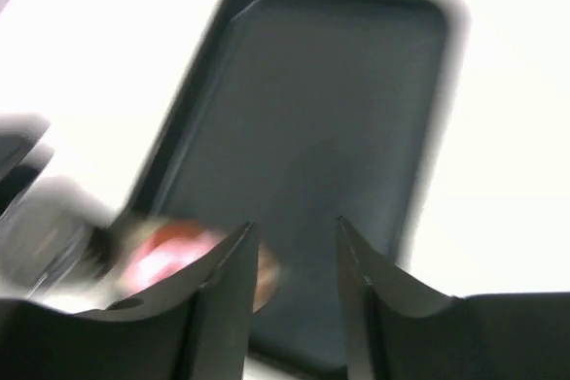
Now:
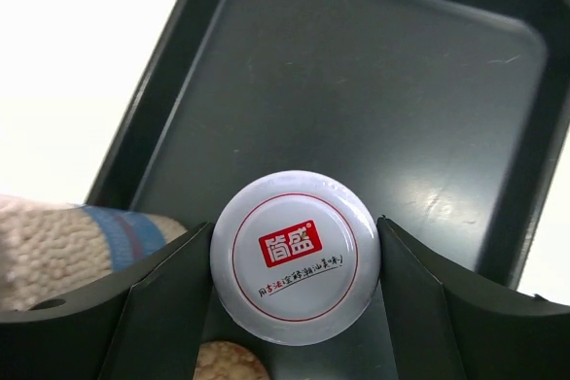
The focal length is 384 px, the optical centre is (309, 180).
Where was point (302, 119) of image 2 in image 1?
[285, 96]
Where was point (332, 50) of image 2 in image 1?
[303, 53]
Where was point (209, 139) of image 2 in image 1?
[225, 116]
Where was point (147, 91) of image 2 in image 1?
[185, 88]
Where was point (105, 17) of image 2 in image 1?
[157, 52]
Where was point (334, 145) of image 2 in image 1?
[307, 110]
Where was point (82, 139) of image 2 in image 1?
[142, 127]
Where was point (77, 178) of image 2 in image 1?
[139, 151]
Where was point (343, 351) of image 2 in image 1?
[320, 240]
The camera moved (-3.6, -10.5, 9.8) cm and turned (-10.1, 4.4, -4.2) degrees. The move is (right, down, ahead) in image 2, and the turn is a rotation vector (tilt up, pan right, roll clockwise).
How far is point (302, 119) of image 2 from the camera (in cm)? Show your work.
Same point in image 1: (285, 96)
Lens distortion: small
Without the rotation = (285, 96) rotated by (10.1, -4.4, 4.2) degrees = (262, 18)
Disparity in y = 18 − 119 = -101 px
Pixels from centre = 18 − 180 = -162 px
Depth = (focal length × move down − pixels from centre × move ahead) ÷ disparity = (384 × (-10.5) − (-162) × 9.8) ÷ (-101) = (-4032 − (-1587.6)) ÷ (-101) = -2444.4 ÷ (-101) = 24.2 cm
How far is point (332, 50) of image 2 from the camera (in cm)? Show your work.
Same point in image 1: (303, 53)
Lens distortion: small
Without the rotation = (303, 53) rotated by (10.1, -4.4, 4.2) degrees = (284, -29)
Disparity in y = -29 − 50 = -79 px
Pixels from centre = -29 − 180 = -209 px
Depth = (focal length × move down − pixels from centre × move ahead) ÷ disparity = (384 × (-10.5) − (-209) × 9.8) ÷ (-79) = (-4032 − (-2048.2)) ÷ (-79) = -1983.8 ÷ (-79) = 25.1 cm
